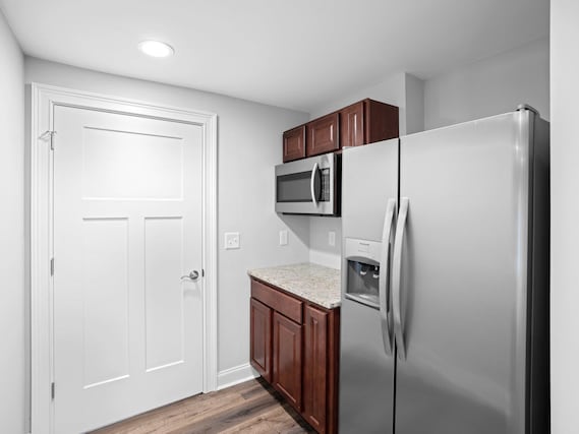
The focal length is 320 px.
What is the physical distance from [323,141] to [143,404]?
2266 millimetres

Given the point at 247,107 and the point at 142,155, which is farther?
the point at 247,107

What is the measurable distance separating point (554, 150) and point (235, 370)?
2.50 metres

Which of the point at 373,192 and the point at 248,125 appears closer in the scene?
the point at 373,192

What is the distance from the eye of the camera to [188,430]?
2.02m

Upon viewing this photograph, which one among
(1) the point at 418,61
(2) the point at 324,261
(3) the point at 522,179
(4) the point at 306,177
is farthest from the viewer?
(2) the point at 324,261

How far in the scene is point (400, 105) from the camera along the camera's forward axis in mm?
2083

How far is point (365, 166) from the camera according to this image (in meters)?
1.56

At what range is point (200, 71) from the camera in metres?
2.06

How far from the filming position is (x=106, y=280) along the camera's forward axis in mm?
2082

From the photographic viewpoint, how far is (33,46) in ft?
5.65

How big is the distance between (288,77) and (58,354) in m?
2.32

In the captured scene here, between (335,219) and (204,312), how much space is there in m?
1.29

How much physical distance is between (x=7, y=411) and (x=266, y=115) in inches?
97.1

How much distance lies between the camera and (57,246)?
1932 millimetres

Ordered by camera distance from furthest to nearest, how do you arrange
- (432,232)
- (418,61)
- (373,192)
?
1. (418,61)
2. (373,192)
3. (432,232)

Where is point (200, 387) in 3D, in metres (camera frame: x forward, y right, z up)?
(2.44, -0.69, -1.32)

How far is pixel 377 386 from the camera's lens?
1.50 meters

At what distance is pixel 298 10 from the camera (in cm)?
142

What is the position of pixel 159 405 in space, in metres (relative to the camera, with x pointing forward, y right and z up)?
(2.27, -0.94, -1.36)

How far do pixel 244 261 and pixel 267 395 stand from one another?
3.42 ft

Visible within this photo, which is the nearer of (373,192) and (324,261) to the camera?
(373,192)

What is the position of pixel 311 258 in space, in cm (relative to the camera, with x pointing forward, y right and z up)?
(295, 21, -39)
